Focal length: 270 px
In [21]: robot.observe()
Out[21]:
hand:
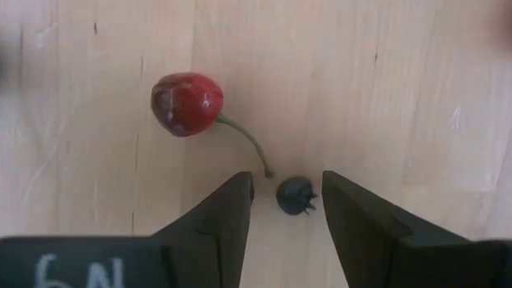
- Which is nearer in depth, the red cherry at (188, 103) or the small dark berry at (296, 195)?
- the red cherry
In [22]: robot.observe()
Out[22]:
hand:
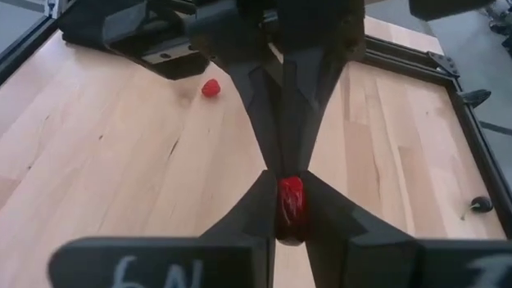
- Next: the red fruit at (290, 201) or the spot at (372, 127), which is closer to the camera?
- the red fruit at (290, 201)
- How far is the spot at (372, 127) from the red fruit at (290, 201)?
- 39.4 cm
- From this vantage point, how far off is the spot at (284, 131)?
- 10.9 cm
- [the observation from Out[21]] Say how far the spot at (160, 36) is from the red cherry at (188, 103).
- 3.0 cm
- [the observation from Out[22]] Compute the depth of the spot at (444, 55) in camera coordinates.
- 57.5 cm
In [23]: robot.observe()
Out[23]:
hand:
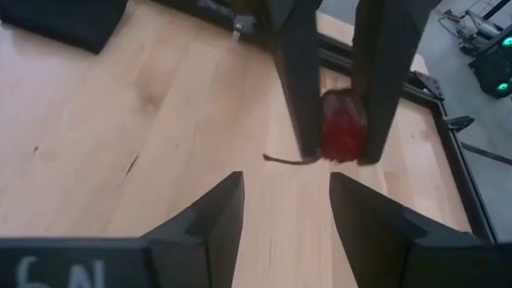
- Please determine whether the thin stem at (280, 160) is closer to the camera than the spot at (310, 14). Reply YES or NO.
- NO
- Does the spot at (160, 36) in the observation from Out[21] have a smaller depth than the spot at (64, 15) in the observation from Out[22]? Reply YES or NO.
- YES
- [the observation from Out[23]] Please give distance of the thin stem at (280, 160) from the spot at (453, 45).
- 369.0 cm
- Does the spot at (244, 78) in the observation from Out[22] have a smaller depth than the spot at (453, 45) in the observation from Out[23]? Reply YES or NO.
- YES
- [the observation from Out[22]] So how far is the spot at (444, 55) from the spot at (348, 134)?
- 35.8 cm
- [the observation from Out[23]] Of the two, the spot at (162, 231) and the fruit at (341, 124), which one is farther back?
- the fruit at (341, 124)
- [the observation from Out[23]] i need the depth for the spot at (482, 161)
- 202.0 cm
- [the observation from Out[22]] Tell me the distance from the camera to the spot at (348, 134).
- 41.5 cm
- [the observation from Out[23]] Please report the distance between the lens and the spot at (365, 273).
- 7.5 cm
